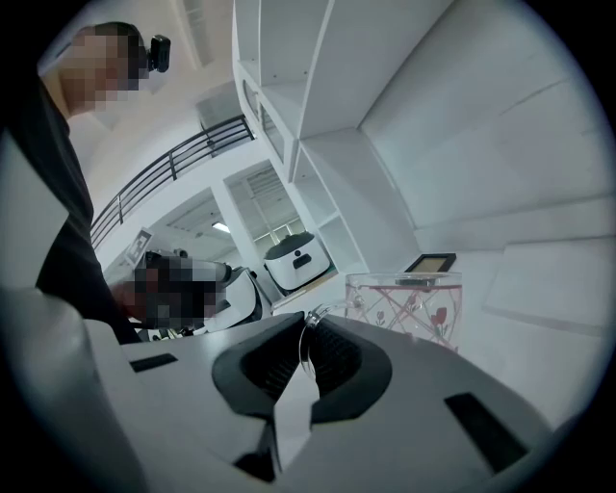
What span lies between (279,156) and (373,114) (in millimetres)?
430

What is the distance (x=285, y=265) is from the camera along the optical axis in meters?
1.204

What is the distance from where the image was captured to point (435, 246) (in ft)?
1.254

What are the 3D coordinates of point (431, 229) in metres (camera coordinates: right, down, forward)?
(0.387, -0.044, 0.379)

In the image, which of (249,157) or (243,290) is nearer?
(243,290)

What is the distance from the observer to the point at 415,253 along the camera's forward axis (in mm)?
445

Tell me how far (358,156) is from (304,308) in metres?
0.578

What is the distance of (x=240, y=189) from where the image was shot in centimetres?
252.3

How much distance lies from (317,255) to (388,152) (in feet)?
3.238

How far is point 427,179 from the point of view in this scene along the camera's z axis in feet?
1.069

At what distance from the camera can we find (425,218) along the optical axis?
15.39 inches

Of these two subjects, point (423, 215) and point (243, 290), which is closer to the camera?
point (423, 215)

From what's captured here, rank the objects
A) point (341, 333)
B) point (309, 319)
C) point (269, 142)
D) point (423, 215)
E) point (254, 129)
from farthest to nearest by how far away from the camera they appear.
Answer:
1. point (254, 129)
2. point (269, 142)
3. point (423, 215)
4. point (309, 319)
5. point (341, 333)

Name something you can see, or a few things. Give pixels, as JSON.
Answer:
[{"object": "cup", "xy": [409, 302]}]

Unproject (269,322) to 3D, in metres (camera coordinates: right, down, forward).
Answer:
(-0.026, 0.051, 0.087)

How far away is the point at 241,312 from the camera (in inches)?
41.50

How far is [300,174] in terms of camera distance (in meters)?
0.602

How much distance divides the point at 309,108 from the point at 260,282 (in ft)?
6.226
